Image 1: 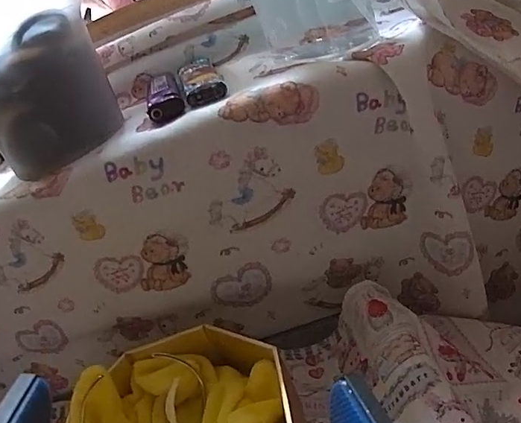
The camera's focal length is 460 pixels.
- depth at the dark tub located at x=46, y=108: 22cm
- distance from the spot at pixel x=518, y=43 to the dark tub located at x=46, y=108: 26cm
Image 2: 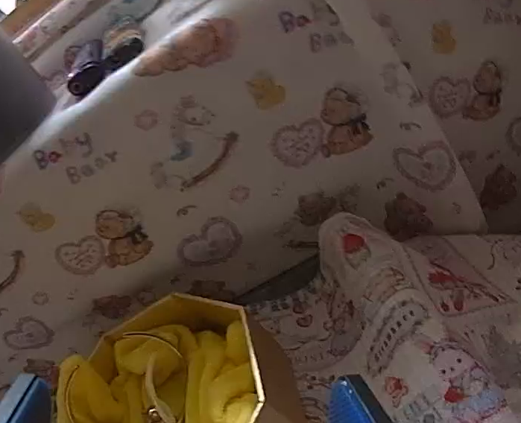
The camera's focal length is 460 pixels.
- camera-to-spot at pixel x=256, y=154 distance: 23cm
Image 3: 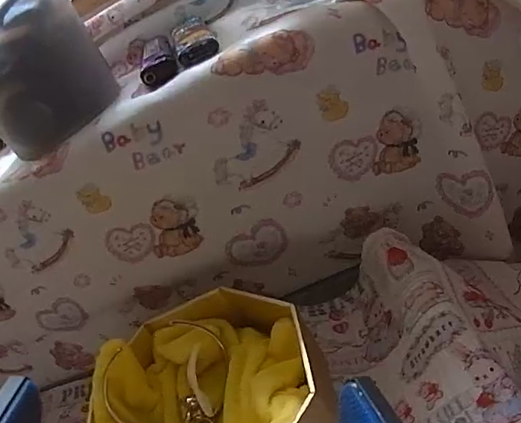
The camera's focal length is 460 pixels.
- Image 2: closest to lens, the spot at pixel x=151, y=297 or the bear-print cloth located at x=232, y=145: the bear-print cloth located at x=232, y=145
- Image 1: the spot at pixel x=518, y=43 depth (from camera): 21cm
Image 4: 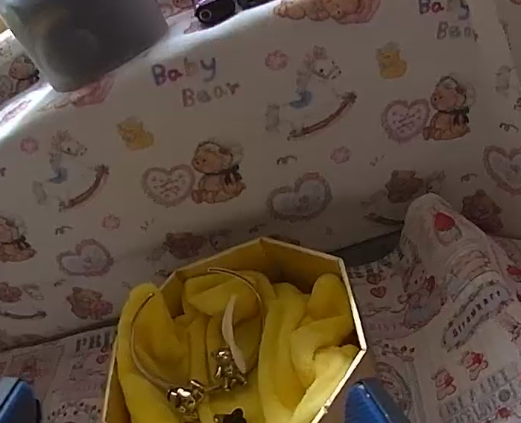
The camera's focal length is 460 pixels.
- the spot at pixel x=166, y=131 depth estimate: 22cm
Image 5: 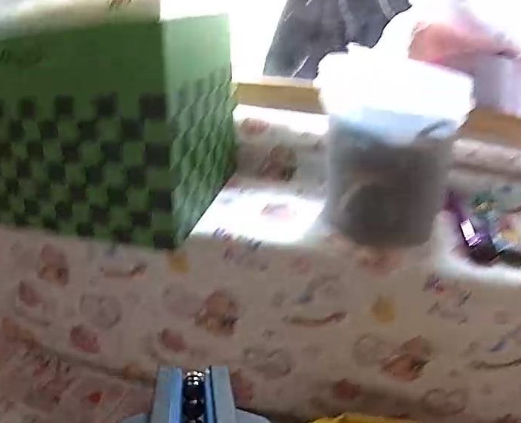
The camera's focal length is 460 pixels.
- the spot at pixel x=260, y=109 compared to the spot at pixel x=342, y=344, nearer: the spot at pixel x=342, y=344
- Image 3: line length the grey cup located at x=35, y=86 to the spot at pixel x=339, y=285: 21cm
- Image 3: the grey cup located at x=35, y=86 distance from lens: 21cm
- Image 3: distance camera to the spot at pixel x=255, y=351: 22cm
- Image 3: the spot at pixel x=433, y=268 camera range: 21cm
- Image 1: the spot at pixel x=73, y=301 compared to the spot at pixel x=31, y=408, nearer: the spot at pixel x=31, y=408
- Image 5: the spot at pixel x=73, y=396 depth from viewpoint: 32cm
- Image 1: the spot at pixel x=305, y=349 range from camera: 27cm
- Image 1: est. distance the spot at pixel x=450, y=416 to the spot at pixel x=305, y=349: 11cm
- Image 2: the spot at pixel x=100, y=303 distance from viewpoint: 25cm
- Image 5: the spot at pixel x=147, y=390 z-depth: 34cm
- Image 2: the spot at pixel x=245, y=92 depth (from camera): 21cm
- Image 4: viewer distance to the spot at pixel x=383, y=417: 9cm
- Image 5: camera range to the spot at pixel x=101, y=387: 33cm
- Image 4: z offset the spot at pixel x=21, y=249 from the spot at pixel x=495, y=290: 7cm
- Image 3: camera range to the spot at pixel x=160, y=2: 29cm
